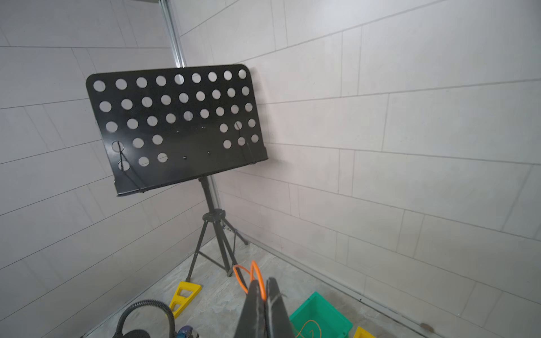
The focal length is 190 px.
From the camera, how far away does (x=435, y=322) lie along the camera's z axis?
1.683ft

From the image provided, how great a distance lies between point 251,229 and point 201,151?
52.5cm

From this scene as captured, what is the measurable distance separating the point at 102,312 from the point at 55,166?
543 mm

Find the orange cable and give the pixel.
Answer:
(240, 279)

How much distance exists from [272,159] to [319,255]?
1.212 feet

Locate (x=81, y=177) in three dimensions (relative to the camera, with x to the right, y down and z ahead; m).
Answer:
(-0.614, -0.004, 0.644)

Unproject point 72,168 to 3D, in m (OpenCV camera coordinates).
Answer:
(-0.625, -0.035, 0.624)

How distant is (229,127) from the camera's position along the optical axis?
546 mm

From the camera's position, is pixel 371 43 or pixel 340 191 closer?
pixel 371 43

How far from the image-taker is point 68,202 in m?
0.628

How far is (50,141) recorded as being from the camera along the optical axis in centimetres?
58.0

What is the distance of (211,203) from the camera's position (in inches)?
24.67

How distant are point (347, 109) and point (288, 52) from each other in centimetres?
20.3

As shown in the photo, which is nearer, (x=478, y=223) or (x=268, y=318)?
(x=268, y=318)

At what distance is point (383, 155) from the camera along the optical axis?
436mm

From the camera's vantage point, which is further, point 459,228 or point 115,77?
point 115,77

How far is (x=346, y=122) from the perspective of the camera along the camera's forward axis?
1.488ft

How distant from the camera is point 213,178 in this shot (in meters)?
0.977
